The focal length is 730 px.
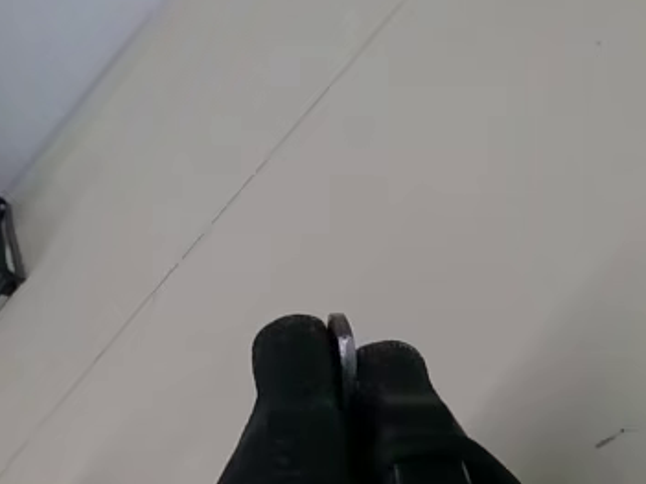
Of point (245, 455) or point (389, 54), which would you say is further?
point (389, 54)

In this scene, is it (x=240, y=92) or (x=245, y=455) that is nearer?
(x=245, y=455)

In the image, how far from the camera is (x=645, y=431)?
12.7 cm

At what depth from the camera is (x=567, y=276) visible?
0.525ft

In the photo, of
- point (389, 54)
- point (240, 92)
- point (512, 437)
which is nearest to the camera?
point (512, 437)

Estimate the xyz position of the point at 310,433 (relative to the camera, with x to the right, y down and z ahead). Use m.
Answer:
(-0.001, 0.019, 0.071)

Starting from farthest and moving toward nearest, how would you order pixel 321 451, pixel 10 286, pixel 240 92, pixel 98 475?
pixel 10 286, pixel 240 92, pixel 98 475, pixel 321 451

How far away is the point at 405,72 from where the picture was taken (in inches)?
10.59

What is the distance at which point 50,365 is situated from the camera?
0.321m

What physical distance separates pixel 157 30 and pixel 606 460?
0.518m

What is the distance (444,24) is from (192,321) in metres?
0.139

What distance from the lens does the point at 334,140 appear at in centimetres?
27.4

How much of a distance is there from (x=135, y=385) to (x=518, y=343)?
0.487 ft

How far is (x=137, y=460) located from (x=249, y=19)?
0.284 m

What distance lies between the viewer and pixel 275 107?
32.8 centimetres

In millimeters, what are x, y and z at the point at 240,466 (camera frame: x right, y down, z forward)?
(-8, 22, 69)

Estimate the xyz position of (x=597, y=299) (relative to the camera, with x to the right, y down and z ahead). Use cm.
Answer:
(5.5, 1.2, 15.1)

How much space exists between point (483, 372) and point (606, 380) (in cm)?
2.7

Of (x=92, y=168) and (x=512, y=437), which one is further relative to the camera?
(x=92, y=168)

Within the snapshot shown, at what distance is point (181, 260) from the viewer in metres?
0.291

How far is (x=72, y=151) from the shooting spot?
53.4 centimetres

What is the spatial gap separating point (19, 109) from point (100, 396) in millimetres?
410

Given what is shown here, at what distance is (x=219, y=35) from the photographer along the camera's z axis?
44.5 cm
